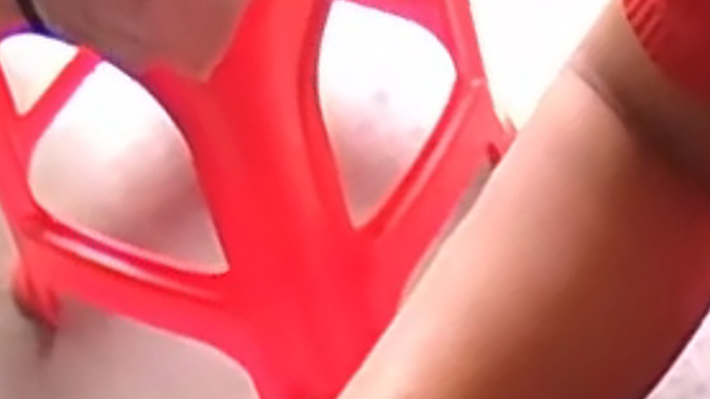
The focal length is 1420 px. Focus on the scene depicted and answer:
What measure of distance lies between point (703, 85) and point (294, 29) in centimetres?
70.9

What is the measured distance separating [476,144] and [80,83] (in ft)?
1.318

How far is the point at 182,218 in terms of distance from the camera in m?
1.524

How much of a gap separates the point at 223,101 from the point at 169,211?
489 millimetres

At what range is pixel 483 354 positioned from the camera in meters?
0.401

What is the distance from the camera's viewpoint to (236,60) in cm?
102.7

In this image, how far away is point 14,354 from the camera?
1.376 metres

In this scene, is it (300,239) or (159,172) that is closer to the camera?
(300,239)

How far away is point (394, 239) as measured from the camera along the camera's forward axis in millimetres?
1261

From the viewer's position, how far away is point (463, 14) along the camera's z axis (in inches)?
51.82

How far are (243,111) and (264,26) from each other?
0.071 meters

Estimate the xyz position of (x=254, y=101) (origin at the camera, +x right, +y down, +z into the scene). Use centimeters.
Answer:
(-7.4, -7.3, 106.7)

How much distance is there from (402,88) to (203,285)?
0.410 metres

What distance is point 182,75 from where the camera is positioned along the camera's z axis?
1.008 meters

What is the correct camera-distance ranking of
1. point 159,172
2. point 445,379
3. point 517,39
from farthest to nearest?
point 517,39 → point 159,172 → point 445,379

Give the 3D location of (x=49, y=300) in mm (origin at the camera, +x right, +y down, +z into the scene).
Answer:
(-286, 94, 1387)

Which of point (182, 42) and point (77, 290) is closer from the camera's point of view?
point (182, 42)

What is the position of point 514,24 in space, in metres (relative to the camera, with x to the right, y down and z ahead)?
(0.267, -0.294, 2.370)

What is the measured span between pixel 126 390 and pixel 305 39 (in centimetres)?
43.7

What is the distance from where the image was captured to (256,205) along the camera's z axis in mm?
1140

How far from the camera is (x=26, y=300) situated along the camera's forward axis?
1404 millimetres

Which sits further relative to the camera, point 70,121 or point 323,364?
point 70,121

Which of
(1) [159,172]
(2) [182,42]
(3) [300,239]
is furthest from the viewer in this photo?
(1) [159,172]
